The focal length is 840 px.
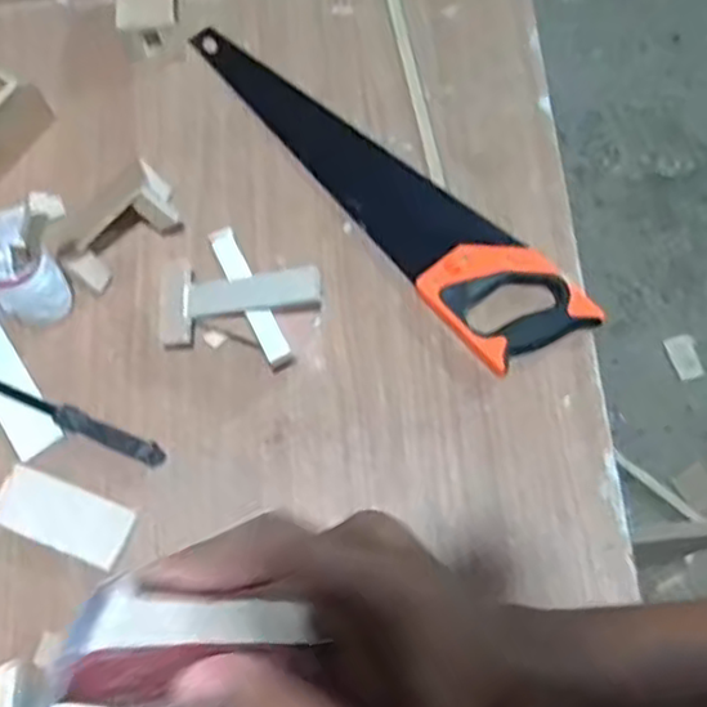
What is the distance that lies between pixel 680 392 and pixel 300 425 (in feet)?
3.31

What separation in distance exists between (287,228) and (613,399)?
2.893 ft

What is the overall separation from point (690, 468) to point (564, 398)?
2.751ft

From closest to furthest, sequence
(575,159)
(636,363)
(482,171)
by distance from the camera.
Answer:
(482,171) < (636,363) < (575,159)

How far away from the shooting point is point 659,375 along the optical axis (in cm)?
154.6

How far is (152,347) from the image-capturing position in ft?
2.63

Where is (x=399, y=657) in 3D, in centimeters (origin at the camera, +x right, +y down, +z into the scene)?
(1.5, 9.5, 25.9)

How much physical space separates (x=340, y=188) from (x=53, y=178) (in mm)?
294

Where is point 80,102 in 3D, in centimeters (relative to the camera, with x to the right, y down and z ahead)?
(-28.6, -26.2, 89.9)

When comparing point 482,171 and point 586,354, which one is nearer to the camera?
point 586,354

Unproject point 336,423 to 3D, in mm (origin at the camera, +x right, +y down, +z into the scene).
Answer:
(-15, 64, 770)

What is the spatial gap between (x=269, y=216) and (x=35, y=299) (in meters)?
0.24

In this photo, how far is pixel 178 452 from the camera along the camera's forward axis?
2.489ft

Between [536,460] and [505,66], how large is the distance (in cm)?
42.8

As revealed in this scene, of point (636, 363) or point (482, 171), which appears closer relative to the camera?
point (482, 171)

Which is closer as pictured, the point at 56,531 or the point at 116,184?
the point at 56,531

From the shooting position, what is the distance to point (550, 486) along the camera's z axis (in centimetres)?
74.6

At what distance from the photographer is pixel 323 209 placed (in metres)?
0.85

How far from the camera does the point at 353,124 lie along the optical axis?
0.88m

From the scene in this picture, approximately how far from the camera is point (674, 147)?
5.540ft

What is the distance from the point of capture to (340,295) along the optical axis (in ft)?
2.67

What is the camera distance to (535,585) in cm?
70.7

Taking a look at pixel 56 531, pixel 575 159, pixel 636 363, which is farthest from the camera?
pixel 575 159
